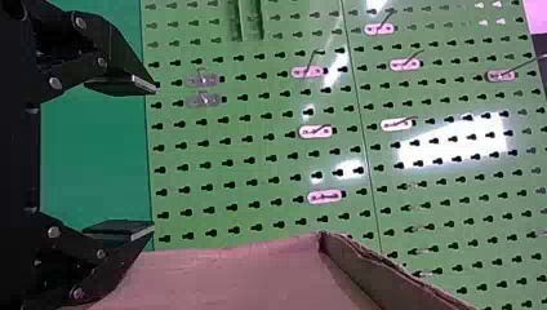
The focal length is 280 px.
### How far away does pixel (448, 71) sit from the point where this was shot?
About 73.0 cm.

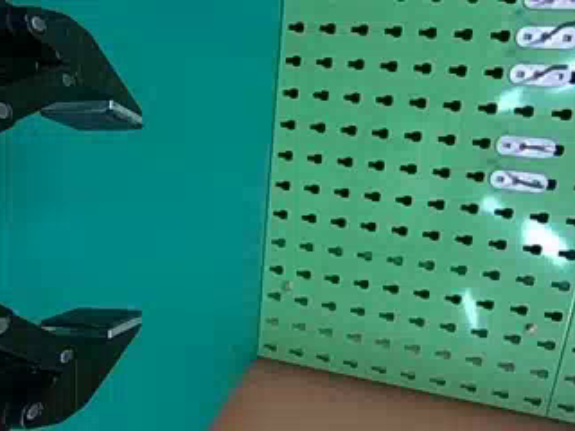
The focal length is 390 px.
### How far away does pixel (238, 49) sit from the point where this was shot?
About 51.5 cm.

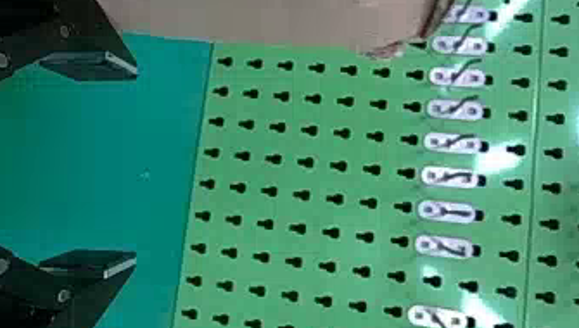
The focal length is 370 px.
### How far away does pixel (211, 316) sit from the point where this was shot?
About 58.7 cm.

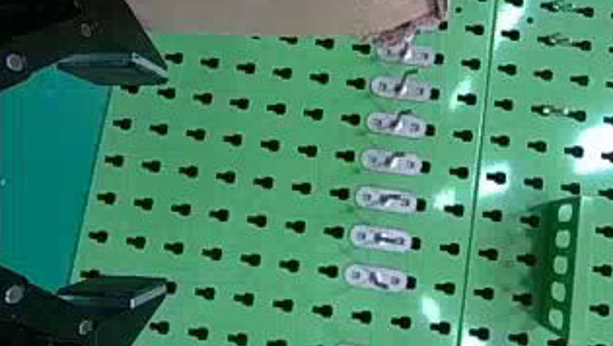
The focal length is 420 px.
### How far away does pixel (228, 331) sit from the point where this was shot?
About 55.5 cm.

